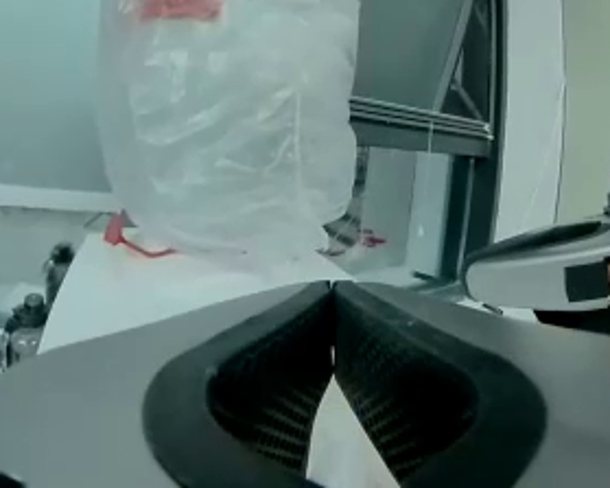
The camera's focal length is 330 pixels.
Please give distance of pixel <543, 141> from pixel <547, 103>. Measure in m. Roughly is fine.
about 0.16 meters
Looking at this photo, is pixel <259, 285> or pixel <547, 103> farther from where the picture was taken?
pixel <547, 103>
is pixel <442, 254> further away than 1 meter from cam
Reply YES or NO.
YES
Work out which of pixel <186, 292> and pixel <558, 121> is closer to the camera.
pixel <186, 292>
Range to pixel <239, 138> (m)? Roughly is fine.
about 0.23 meters
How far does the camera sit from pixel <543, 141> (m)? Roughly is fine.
about 1.12 meters
